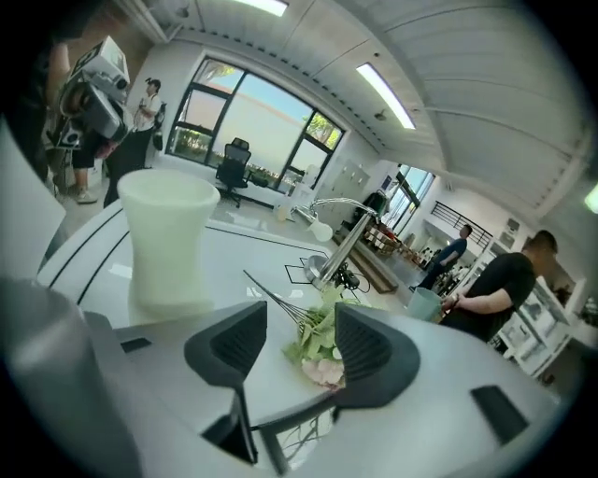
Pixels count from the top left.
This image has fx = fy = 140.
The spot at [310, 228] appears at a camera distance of 345 mm.
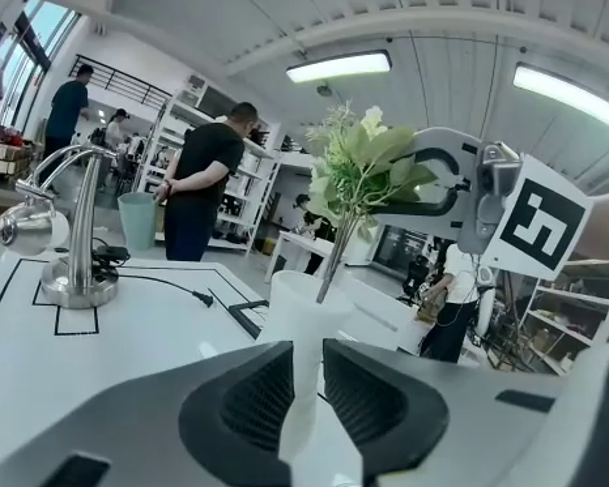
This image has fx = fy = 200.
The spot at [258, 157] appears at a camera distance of 3411 mm.
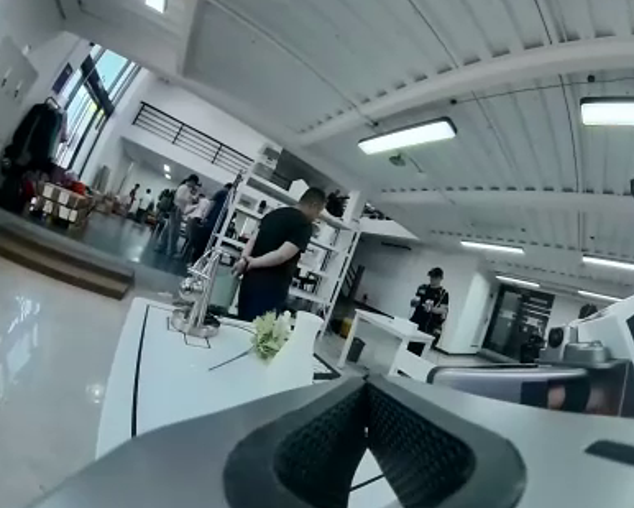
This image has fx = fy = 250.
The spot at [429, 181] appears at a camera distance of 3275 mm.
